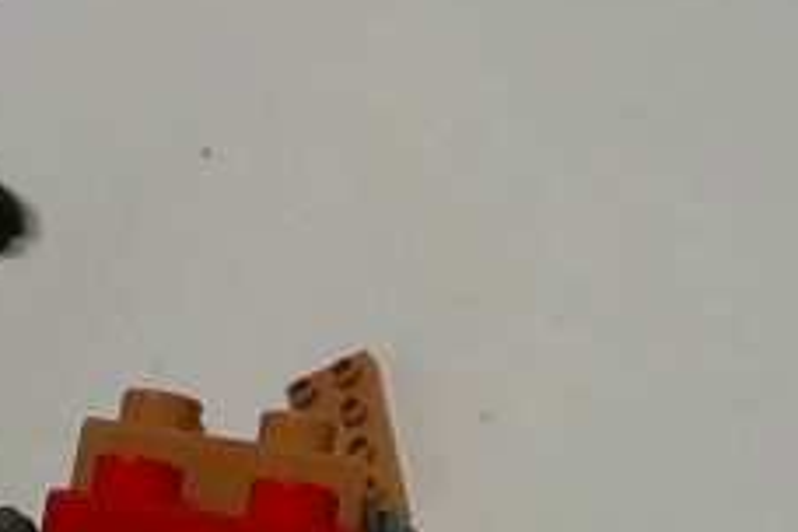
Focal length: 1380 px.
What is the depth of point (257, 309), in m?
0.510
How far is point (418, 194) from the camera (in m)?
0.495
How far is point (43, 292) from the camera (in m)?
0.585
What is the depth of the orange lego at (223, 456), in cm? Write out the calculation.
Actual size ≈ 3.1 cm
Edge pixels: (82, 434), (365, 479)
Apparent size = √((365 - 82)² + (479 - 434)²) = 287 px
Depth = focal length × actual size / apparent size = 1380 × 3.1 / 287 = 14.9 cm
